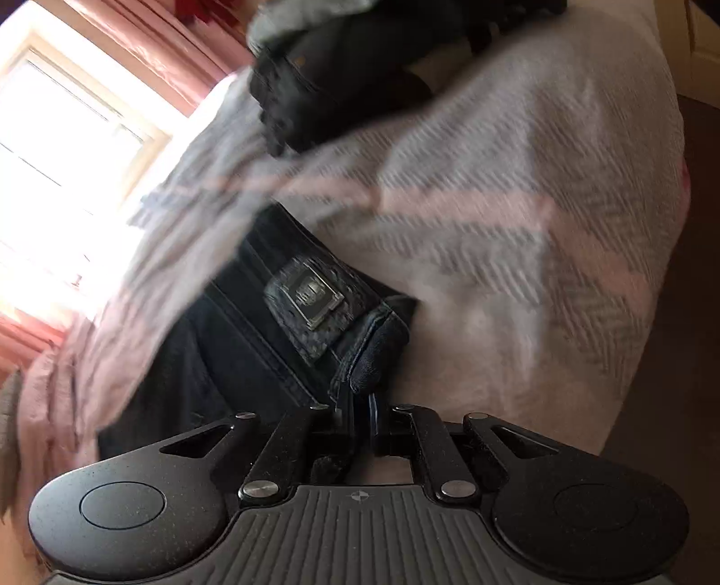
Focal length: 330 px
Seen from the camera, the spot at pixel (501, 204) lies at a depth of 18.0 cm.
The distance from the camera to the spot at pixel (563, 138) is 16.0 cm.
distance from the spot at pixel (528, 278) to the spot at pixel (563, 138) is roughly 10.2 cm
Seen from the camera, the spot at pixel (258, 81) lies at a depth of 43.4 cm.
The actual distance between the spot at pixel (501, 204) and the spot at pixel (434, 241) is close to 5.0 cm.
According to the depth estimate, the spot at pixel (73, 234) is 177.5 cm from the camera.
